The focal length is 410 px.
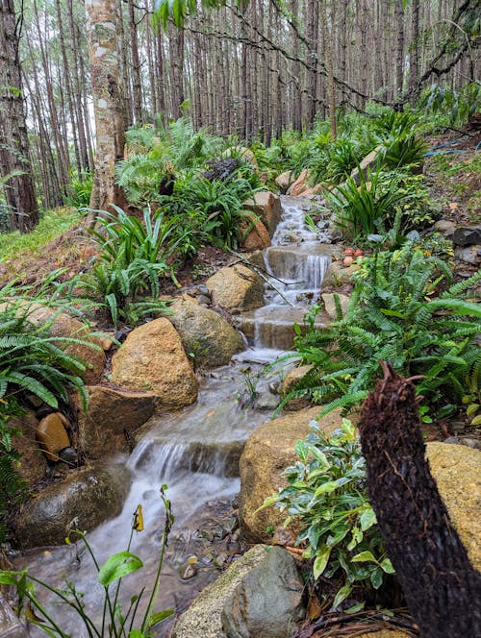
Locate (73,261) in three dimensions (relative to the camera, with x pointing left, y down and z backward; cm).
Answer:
(199, -68, -491)

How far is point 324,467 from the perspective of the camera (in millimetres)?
1658

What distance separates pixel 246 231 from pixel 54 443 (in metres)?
3.84

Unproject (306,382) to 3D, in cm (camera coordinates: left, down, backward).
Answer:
(-44, 43, -276)

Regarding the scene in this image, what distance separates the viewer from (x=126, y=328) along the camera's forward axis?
4039 millimetres

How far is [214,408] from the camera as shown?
11.6 ft

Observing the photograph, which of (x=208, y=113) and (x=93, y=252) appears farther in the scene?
(x=208, y=113)

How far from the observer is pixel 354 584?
1.47 m

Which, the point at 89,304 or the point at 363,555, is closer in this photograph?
the point at 363,555

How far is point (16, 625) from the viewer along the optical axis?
173cm

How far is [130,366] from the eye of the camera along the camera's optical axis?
3592mm

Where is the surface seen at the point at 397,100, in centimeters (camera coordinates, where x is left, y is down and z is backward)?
(-324, -450, -847)

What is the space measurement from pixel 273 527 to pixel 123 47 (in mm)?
14506

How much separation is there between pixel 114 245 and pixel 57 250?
1495mm

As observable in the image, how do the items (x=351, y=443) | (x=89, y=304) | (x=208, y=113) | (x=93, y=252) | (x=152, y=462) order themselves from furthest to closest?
(x=208, y=113), (x=93, y=252), (x=89, y=304), (x=152, y=462), (x=351, y=443)

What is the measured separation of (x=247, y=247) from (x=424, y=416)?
4.02 meters

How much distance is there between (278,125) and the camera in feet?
54.3

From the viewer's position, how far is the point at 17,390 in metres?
2.78

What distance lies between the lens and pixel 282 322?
4395 millimetres

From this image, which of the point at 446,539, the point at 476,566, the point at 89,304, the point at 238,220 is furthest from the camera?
the point at 238,220

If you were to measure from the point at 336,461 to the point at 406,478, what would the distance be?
89 centimetres

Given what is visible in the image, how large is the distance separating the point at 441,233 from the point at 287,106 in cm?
2339

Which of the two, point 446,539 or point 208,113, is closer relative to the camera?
point 446,539
